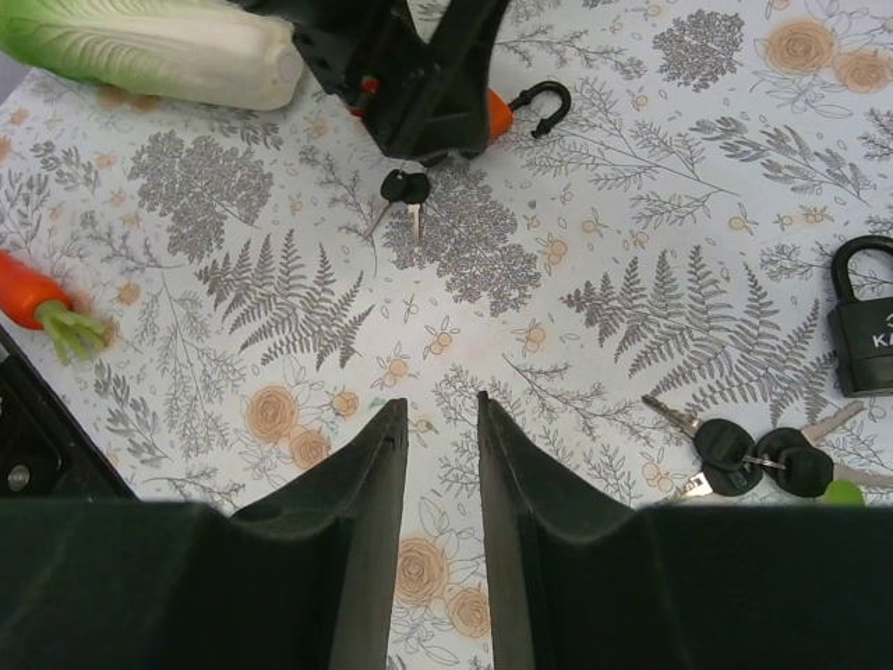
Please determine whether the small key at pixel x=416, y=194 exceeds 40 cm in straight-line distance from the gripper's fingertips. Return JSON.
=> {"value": false}
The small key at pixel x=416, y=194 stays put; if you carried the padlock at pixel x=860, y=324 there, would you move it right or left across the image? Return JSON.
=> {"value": "left"}
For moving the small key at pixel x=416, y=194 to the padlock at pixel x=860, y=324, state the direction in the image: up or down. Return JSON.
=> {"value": "down"}
